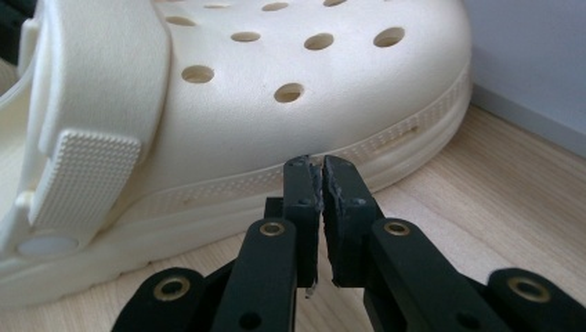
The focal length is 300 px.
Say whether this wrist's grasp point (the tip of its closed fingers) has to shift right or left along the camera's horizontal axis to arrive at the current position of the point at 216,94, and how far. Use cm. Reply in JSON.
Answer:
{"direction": "left", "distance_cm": 3.1}

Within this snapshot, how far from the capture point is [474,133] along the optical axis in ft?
0.464

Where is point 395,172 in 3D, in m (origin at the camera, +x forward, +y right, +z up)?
(0.126, 0.043, -0.003)

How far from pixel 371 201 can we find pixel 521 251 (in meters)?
0.085

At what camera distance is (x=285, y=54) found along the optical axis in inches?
3.87

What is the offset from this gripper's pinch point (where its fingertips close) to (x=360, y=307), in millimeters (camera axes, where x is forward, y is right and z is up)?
(7, 18, -50)

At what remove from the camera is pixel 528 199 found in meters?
0.124

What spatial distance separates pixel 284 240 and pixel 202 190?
4.1 centimetres

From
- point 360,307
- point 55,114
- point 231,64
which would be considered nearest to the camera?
point 55,114

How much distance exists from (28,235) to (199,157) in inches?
2.18

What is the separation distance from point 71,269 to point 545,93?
0.209m

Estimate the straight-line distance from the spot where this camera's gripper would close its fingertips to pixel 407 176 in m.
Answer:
0.049

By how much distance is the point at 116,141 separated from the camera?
0.248 ft

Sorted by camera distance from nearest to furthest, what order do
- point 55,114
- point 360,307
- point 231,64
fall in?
point 55,114 < point 231,64 < point 360,307

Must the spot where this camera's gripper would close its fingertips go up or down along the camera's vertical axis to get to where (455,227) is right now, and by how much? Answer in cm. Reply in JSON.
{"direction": "down", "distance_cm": 1.9}

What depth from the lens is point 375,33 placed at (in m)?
0.100

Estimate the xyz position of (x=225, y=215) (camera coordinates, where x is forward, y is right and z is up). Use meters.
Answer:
(0.114, -0.025, -0.019)

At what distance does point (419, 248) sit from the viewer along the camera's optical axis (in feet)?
0.208

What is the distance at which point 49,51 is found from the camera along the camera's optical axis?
8.2cm

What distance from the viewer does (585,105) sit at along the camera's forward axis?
0.127 m

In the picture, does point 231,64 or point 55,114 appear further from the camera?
point 231,64

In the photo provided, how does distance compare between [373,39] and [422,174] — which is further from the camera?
[422,174]

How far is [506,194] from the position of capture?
127mm

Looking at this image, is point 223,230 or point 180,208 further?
point 223,230

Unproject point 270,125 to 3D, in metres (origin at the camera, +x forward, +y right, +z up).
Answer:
(0.092, -0.007, 0.012)

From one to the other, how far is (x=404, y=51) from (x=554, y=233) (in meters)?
0.094

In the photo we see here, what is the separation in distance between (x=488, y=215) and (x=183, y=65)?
13.0cm
